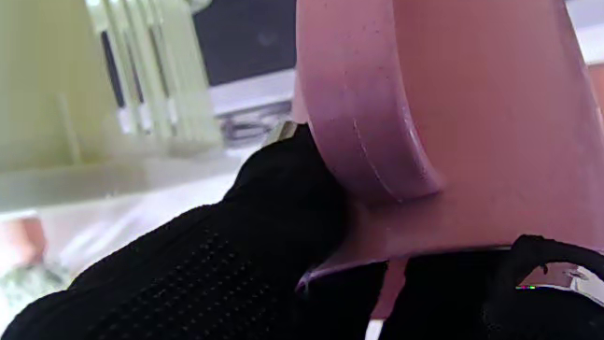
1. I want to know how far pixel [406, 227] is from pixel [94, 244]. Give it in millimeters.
approximately 711 millimeters
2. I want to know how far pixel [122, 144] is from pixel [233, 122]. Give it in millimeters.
approximately 436 millimeters
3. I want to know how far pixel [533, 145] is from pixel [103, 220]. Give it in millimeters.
approximately 704 millimeters
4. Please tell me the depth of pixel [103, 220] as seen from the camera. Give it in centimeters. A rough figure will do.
approximately 73 centimeters
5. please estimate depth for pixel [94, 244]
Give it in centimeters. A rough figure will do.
approximately 74 centimeters
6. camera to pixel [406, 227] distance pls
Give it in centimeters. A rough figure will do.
approximately 10 centimeters
